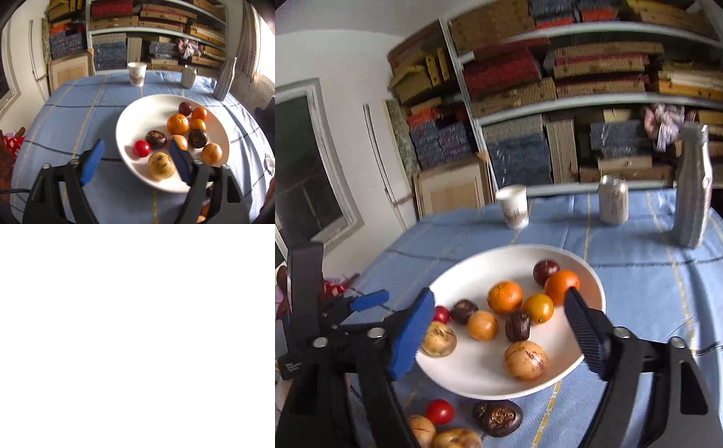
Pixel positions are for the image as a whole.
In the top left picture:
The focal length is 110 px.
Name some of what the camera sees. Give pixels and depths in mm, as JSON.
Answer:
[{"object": "small red round fruit", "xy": [141, 148], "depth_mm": 166}, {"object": "white round plate", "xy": [137, 112], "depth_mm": 253}]

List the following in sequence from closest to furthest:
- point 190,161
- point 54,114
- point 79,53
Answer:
point 190,161, point 54,114, point 79,53

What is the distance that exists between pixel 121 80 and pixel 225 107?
469 mm

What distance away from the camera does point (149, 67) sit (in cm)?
118.0

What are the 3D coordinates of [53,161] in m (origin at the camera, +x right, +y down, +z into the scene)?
(-0.178, 0.102, 0.160)

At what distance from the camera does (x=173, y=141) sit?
10.4 centimetres

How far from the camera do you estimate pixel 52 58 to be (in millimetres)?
960

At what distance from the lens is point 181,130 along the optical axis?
196 mm

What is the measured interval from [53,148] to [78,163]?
19.4 centimetres

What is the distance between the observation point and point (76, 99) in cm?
33.4

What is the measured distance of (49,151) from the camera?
6.83 inches

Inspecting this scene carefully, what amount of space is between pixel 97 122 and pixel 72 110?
0.112 meters

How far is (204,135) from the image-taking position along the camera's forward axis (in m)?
0.172

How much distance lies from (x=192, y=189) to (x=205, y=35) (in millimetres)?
1544

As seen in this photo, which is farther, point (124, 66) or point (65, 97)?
point (124, 66)

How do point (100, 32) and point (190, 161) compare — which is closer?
point (190, 161)

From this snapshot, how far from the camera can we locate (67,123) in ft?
0.804

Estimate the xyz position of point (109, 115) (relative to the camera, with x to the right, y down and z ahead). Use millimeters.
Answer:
(-70, 5, 277)
